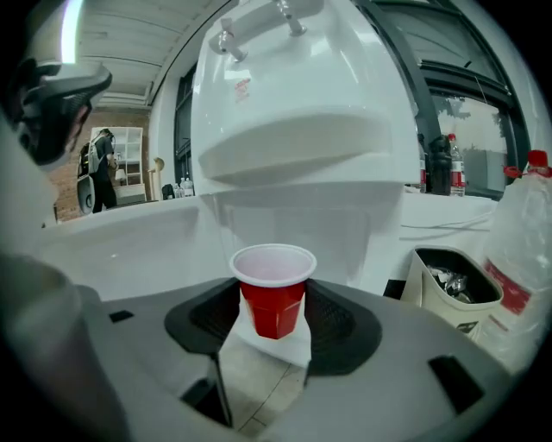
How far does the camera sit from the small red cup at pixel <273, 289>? It's 7.7 cm away.
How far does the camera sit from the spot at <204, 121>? It's 17.1 cm away.
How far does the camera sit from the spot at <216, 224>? It's 24.2 cm away.
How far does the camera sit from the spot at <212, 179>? It's 17.9 cm away.
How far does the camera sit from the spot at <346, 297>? It's 6.0 cm away.
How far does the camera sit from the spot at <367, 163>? It's 9.0 cm away.
